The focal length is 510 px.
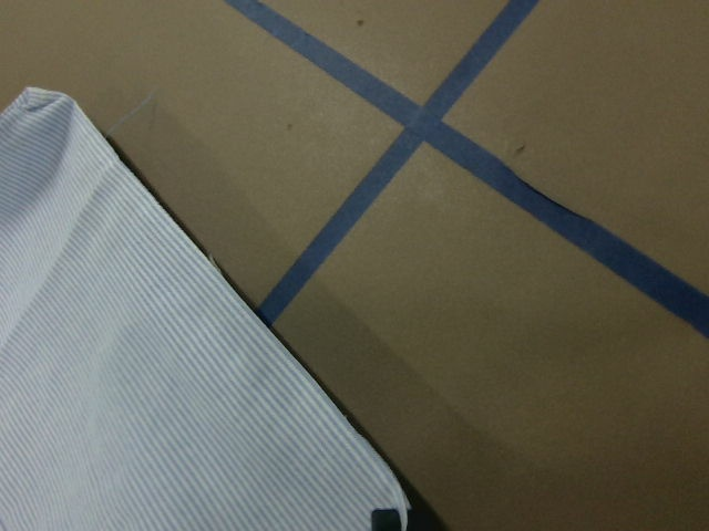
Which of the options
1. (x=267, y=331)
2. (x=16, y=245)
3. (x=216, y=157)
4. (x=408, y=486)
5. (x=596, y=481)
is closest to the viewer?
(x=596, y=481)

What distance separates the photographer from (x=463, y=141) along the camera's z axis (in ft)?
0.630

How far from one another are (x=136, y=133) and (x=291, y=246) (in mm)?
119

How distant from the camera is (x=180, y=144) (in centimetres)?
25.1

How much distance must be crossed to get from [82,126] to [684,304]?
270 mm

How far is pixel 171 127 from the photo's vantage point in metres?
0.256

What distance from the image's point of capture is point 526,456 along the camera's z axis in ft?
0.520

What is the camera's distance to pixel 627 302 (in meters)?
0.158

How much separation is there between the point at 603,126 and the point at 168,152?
19.3cm

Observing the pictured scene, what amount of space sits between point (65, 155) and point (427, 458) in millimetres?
232

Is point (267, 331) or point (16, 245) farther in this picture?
point (16, 245)

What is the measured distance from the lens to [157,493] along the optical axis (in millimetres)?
202

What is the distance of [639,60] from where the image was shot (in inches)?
6.82

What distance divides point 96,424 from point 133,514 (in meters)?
0.043

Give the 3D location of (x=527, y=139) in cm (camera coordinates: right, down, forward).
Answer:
(6.1, -4.4, 18.2)

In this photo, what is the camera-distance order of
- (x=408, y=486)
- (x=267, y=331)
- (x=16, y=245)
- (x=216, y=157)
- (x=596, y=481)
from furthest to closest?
1. (x=16, y=245)
2. (x=216, y=157)
3. (x=267, y=331)
4. (x=408, y=486)
5. (x=596, y=481)

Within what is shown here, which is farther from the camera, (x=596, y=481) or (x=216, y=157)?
(x=216, y=157)

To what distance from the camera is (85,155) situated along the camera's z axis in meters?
0.254

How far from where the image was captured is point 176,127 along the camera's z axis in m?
0.255

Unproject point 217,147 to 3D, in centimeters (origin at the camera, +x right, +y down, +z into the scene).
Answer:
(-6.5, -5.5, 24.1)

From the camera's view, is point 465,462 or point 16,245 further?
point 16,245

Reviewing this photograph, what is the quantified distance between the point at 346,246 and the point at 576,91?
100mm

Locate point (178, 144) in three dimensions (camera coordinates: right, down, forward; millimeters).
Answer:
(-87, -59, 251)
